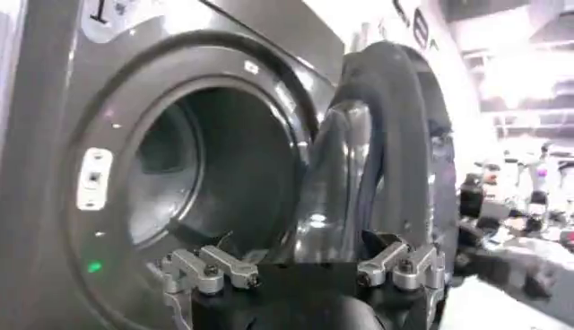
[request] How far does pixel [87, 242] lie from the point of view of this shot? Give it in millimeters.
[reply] The depth is 401 mm.
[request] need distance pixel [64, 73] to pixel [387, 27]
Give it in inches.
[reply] Roughly 126.6 in.
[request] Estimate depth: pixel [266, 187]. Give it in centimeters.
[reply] Close to 77.0 cm.
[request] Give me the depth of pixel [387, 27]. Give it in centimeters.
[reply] Approximately 300.3 cm.
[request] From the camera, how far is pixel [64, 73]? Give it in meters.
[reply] Looks like 0.379 m.
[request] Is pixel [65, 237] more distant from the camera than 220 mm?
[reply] Yes.
